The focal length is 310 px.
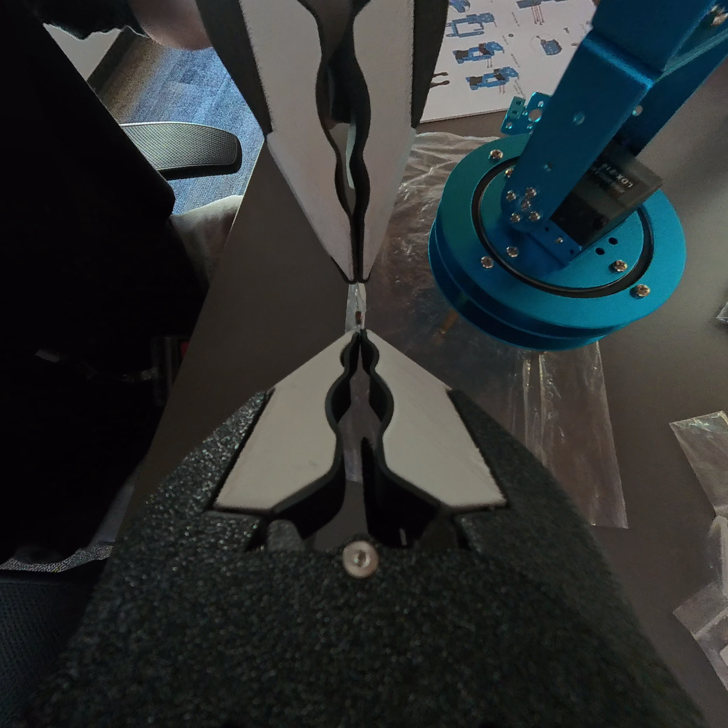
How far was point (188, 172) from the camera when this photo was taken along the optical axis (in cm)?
42.1

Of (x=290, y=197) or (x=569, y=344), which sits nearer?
(x=569, y=344)

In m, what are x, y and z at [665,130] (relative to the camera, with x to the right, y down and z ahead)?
(0.280, -0.218, 0.284)

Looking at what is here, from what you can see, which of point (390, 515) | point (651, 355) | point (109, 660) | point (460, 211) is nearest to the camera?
point (109, 660)

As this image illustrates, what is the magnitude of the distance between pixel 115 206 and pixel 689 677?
49.9 centimetres

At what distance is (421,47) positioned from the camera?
0.382 feet

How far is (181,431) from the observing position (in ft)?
0.621

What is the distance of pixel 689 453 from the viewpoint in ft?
0.626

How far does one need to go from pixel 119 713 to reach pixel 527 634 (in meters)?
0.053

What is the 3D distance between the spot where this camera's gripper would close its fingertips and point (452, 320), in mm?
72

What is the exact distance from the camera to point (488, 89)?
0.296m

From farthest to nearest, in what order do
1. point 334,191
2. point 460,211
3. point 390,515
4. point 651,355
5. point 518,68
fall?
point 518,68, point 651,355, point 460,211, point 334,191, point 390,515

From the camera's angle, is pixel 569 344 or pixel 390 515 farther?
pixel 569 344

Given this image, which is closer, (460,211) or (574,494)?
(460,211)

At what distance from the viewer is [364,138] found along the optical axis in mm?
125

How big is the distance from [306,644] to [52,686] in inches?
1.41

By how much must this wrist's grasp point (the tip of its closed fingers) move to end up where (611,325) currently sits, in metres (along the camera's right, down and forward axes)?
(0.111, -0.002, -0.017)

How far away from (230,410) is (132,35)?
2345 millimetres

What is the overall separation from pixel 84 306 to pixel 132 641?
28.5 cm

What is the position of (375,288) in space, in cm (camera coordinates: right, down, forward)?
(0.9, -5.6, 22.5)

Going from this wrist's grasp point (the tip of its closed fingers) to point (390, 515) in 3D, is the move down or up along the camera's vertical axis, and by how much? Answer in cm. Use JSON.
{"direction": "down", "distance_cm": 5.3}

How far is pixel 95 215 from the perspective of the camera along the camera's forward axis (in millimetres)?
248

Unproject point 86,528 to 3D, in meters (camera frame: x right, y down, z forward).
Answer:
(-0.294, 0.174, 0.323)

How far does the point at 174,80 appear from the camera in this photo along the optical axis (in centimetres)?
142.1

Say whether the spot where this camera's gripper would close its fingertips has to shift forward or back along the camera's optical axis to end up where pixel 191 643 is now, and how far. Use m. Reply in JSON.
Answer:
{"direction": "back", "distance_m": 0.110}

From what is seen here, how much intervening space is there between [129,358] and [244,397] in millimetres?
171

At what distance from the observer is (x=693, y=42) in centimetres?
8.4
